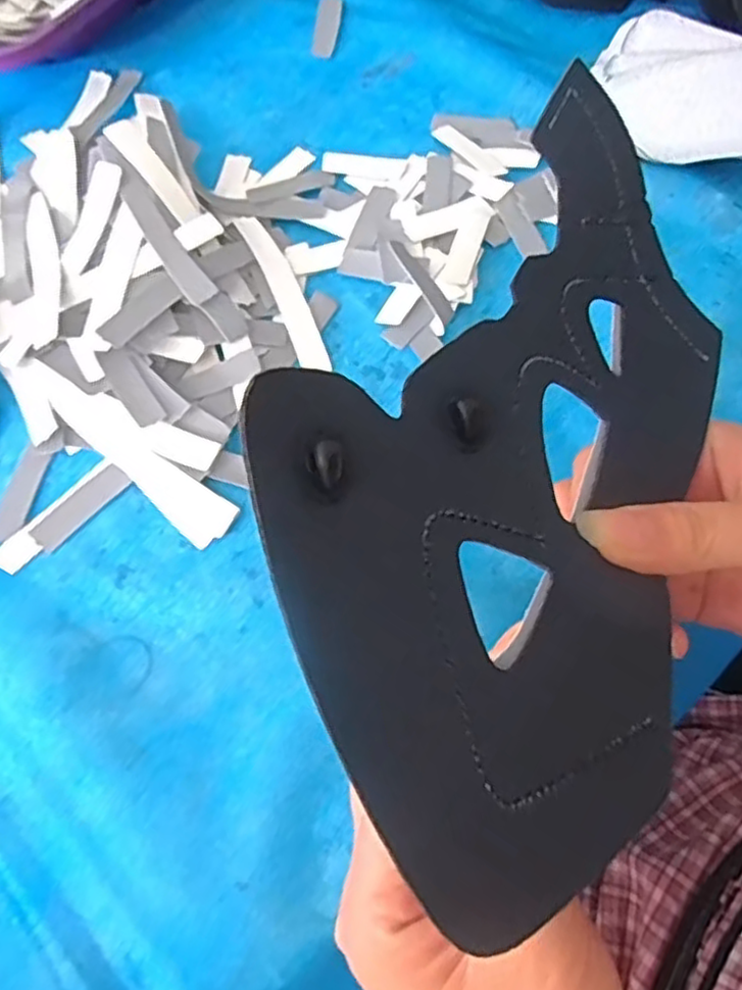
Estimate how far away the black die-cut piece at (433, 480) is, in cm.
18.0
